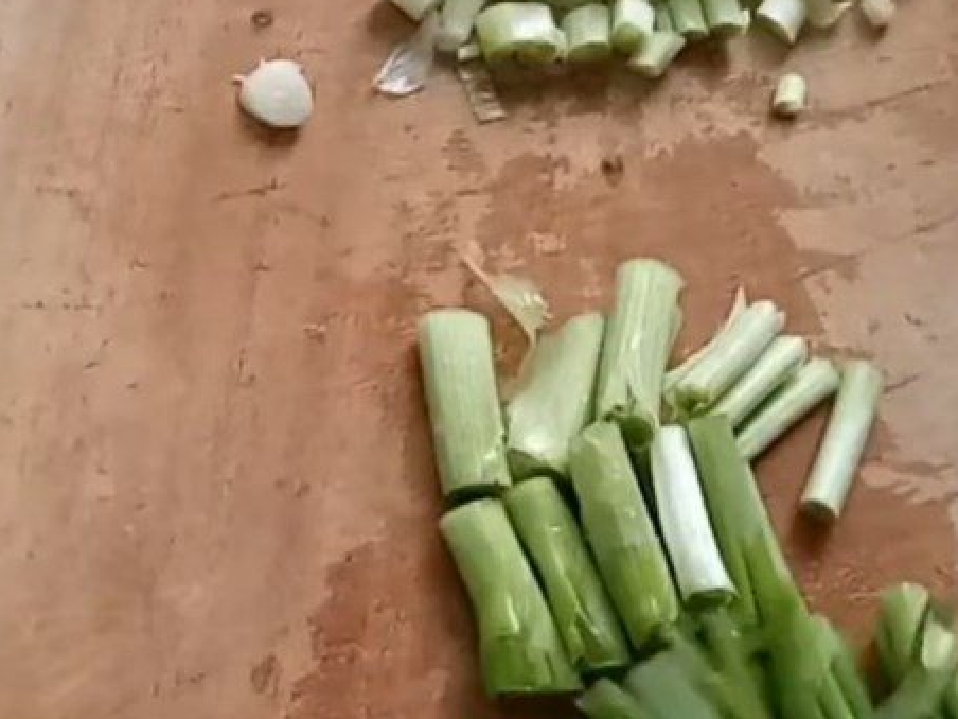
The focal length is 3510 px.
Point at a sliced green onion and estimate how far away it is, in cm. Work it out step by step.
Location: (624, 535)
Edges: (588, 425), (658, 641)
Size in the image = sqrt((658 - 588)**2 + (641 - 425)**2) = 227 px
Real size ~ 3.9 cm
Depth = focal length * real size / size in the image = 3510 * 3.9 / 227 = 60.3 cm
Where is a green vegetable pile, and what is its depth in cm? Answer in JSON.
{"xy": [675, 603], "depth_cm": 59.9}
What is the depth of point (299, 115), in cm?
63.2
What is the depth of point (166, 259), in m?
0.617
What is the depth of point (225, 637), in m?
0.587
